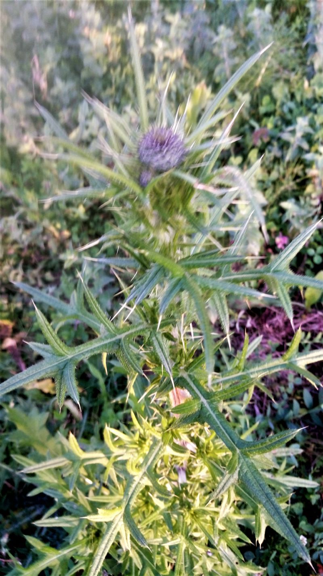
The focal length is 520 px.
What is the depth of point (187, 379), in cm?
33.8
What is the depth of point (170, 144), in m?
0.26
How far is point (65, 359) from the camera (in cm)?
31.7
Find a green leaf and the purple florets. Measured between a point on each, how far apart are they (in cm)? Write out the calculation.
Green leaf: pixel (138, 74), depth ≈ 26.7 cm
Purple florets: pixel (161, 150), depth ≈ 26.2 cm
Offset in the image plane ≈ 4.1 cm
Depth offset = 26.7 - 26.2 = 0.5 cm
Distance = √(offset in the image plane² + depth offset²) = √(4.1² + 0.5²) = 4.1 cm
